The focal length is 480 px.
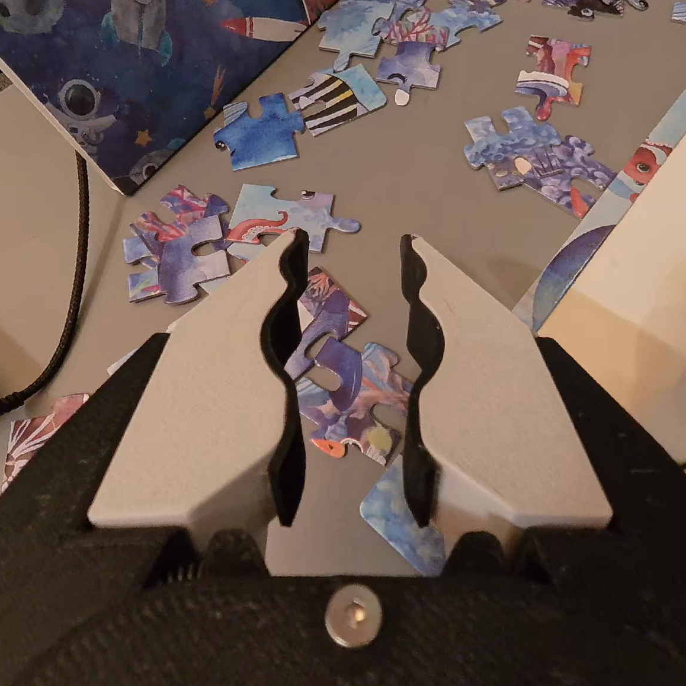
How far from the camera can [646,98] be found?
0.232 metres

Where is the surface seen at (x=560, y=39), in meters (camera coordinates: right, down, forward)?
(0.125, -0.177, 0.249)

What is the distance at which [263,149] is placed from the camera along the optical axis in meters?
0.241

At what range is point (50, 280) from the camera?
22.7cm

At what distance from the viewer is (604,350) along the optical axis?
7.67 inches

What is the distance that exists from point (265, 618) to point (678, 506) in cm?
5.5

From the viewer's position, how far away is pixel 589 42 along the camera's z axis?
0.247 meters

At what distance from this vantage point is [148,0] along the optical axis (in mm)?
193

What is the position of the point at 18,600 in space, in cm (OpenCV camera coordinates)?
(-3.7, 2.8, 6.0)

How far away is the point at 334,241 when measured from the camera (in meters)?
0.223

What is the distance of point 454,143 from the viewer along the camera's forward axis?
235 millimetres

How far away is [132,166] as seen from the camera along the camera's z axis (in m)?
0.229

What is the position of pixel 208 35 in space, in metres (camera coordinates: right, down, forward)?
(-0.066, -0.155, 0.222)
